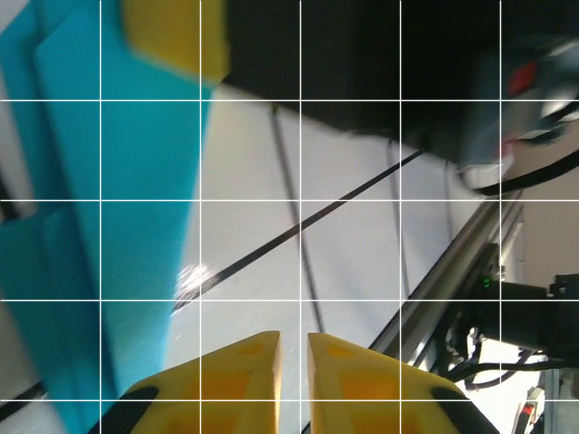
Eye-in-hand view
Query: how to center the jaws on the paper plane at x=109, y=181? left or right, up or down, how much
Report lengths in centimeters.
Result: Left: 5.4 cm; up: 3.6 cm.
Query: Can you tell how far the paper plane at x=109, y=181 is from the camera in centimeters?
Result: 10.5 cm.
